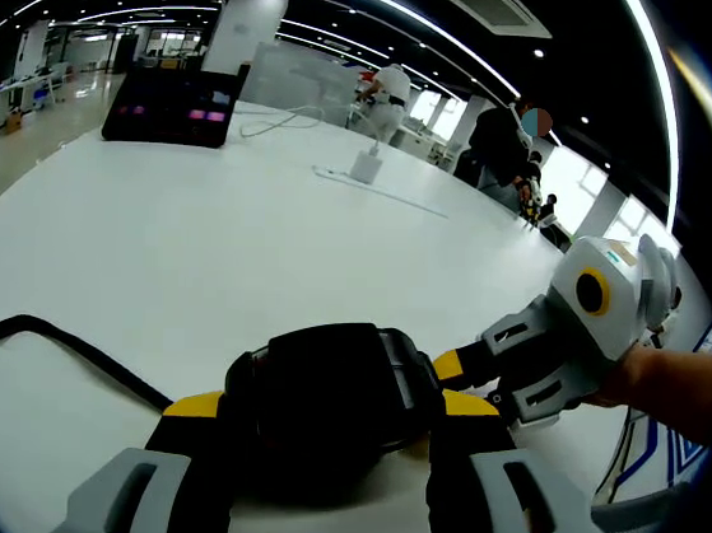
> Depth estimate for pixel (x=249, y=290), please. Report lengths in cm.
About 18.8cm.
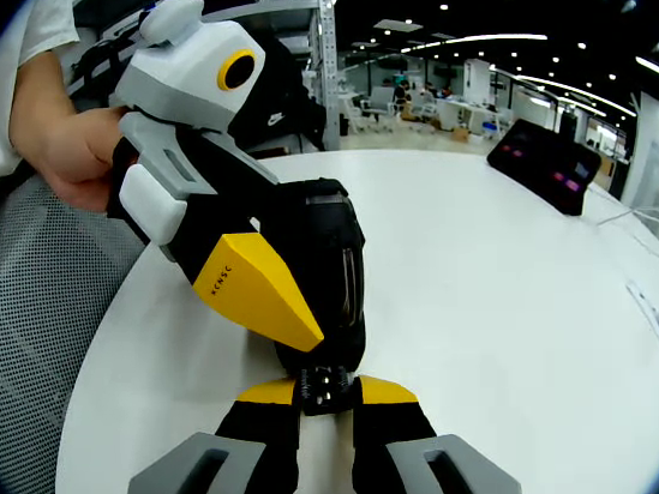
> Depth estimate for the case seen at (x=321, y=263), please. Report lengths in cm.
About 11.0cm.
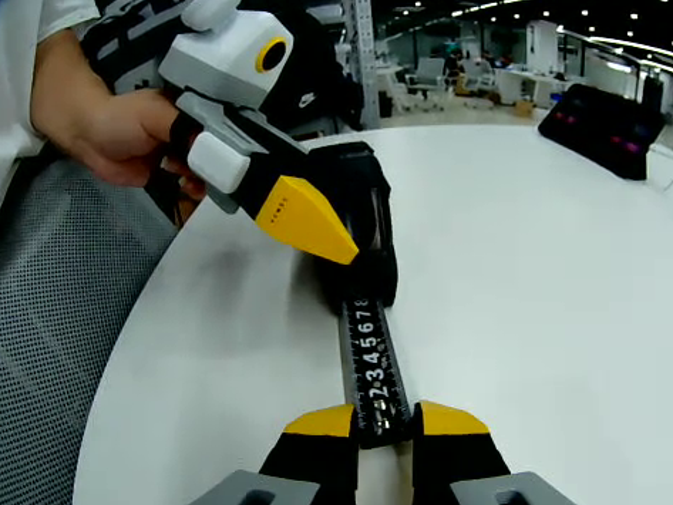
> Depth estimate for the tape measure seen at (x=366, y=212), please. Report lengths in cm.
About 16.8cm.
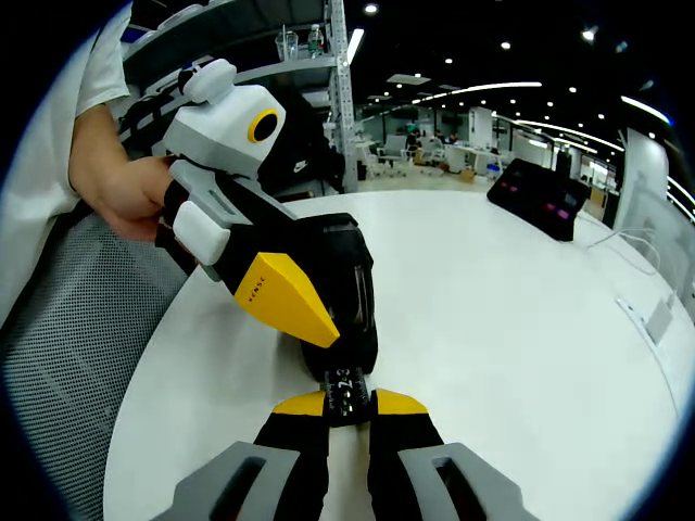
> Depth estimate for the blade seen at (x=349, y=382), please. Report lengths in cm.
About 12.3cm.
